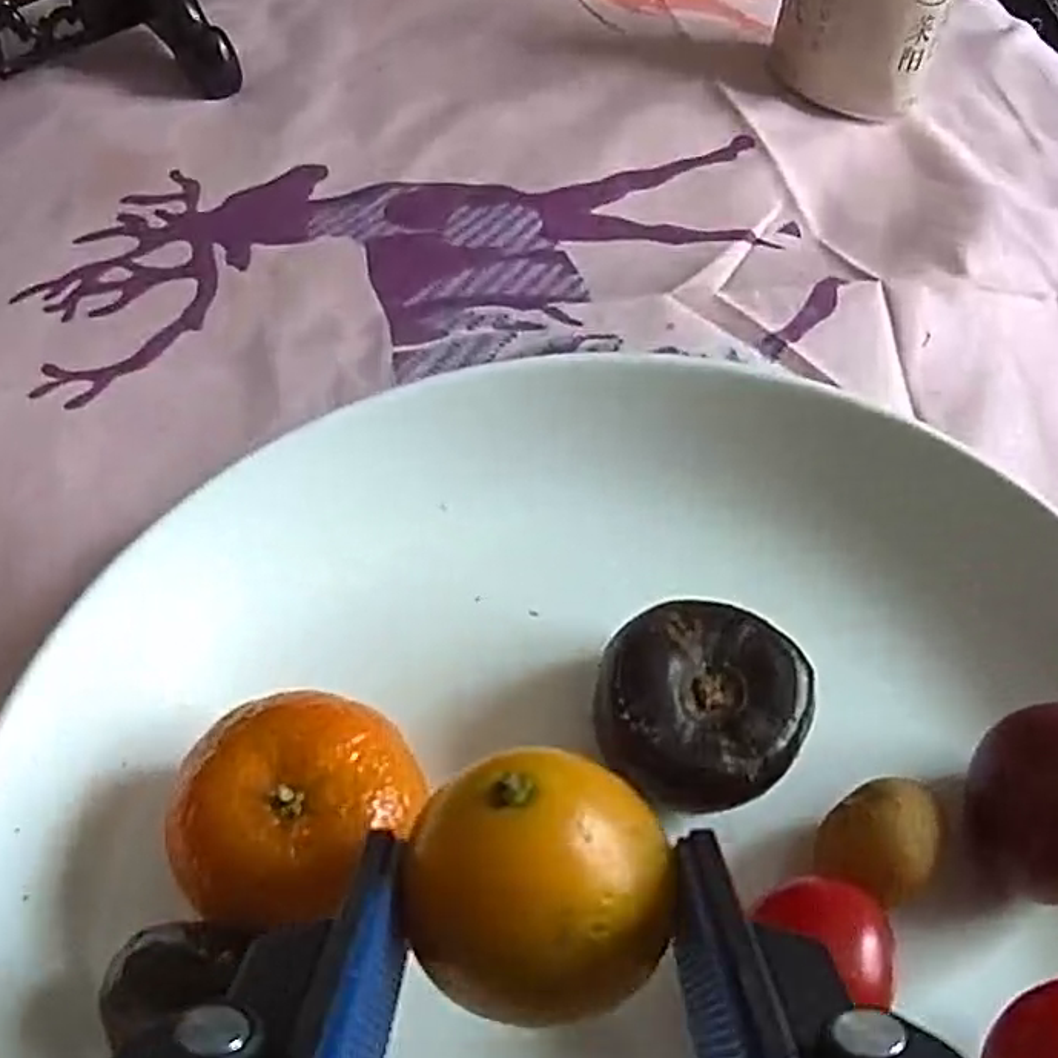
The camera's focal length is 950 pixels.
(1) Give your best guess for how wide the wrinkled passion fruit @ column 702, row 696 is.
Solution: I'd put it at 1.5 inches.
